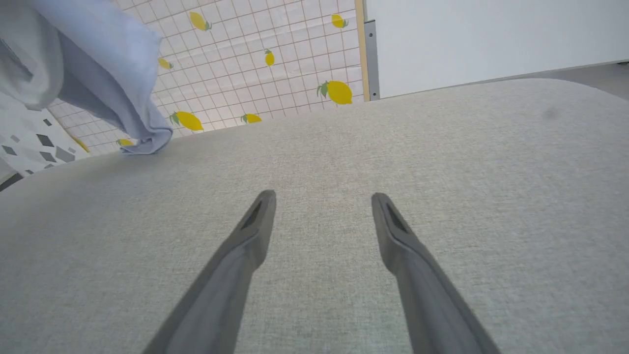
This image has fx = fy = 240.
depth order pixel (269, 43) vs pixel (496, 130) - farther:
pixel (269, 43)
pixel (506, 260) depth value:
13.8 centimeters
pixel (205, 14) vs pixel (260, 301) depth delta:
56.7 centimeters
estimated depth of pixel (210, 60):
79.9 centimeters
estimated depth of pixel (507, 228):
15.3 centimeters
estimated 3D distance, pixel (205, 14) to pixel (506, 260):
90.5 centimeters
